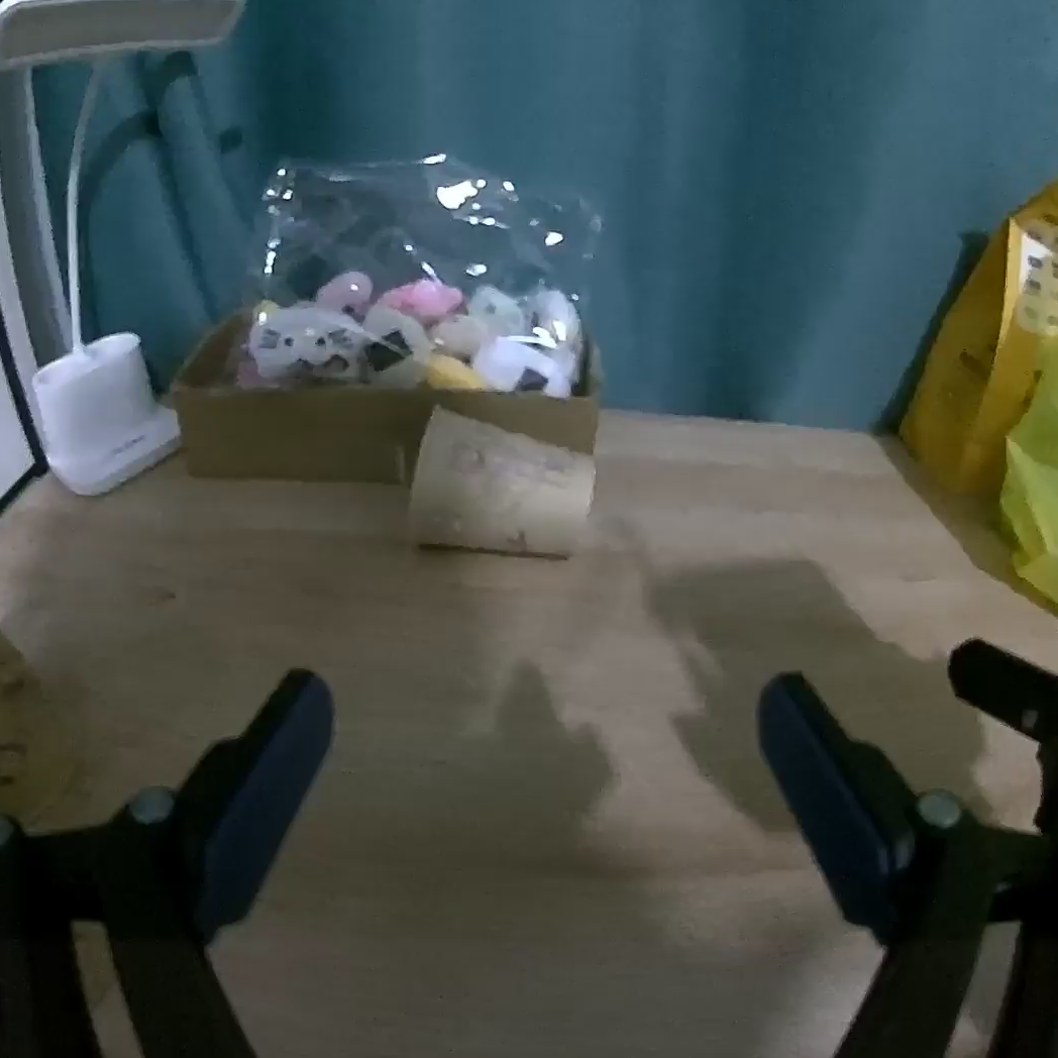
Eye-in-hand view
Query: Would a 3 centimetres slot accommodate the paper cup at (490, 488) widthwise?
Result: no
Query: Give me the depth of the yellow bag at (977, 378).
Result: about 36 centimetres
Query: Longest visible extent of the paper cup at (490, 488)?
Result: about 8 centimetres
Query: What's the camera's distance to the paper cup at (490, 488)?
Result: about 28 centimetres
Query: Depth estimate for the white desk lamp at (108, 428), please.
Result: about 36 centimetres
